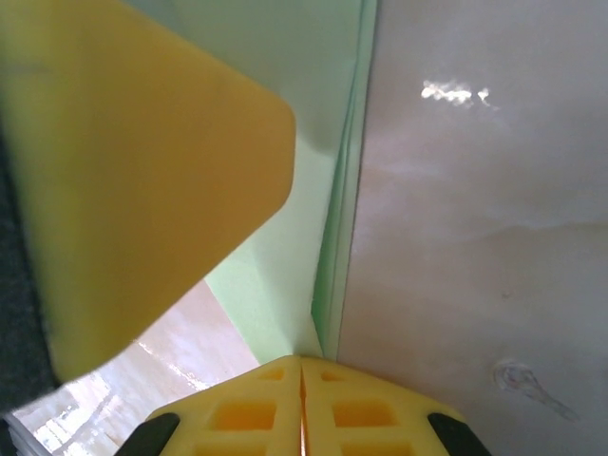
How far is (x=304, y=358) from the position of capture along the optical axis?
3.40 inches

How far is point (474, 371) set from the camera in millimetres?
68

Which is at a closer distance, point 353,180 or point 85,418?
point 353,180

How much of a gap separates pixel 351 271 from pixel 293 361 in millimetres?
26

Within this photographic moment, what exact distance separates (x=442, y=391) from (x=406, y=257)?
2.8 cm

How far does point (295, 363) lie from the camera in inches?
3.30

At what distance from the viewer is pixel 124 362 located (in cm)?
14.6

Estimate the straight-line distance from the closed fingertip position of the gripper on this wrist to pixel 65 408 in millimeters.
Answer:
189

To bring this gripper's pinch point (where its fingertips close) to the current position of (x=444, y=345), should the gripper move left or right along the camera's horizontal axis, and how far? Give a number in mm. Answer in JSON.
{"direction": "right", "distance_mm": 25}

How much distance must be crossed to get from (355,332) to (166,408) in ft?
0.13

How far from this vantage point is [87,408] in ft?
0.61

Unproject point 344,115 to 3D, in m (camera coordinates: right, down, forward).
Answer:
(0.007, -0.020, 0.065)

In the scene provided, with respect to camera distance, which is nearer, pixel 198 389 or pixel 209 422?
pixel 209 422

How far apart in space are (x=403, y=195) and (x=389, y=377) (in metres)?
0.04

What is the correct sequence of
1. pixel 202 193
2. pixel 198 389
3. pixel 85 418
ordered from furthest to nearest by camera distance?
1. pixel 85 418
2. pixel 198 389
3. pixel 202 193

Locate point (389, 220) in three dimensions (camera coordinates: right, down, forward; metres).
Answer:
(0.015, -0.002, 0.067)

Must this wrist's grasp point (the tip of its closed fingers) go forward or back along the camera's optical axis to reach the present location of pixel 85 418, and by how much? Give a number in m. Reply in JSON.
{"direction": "forward", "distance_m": 0.102}

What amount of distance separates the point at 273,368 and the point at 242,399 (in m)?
0.01

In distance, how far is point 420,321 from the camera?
0.07 meters

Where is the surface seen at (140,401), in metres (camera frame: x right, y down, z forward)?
(-0.067, 0.069, 0.150)

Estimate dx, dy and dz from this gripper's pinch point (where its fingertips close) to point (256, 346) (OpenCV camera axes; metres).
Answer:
(-0.013, -0.005, 0.005)

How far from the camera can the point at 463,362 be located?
6.8 cm

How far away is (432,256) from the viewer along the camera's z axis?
0.07 m

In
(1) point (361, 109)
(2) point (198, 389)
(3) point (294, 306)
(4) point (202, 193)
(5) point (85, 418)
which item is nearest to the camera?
(4) point (202, 193)

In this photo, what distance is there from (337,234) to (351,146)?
0.02 m

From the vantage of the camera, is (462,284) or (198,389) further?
(198,389)

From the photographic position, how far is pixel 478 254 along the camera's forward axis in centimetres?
6.1
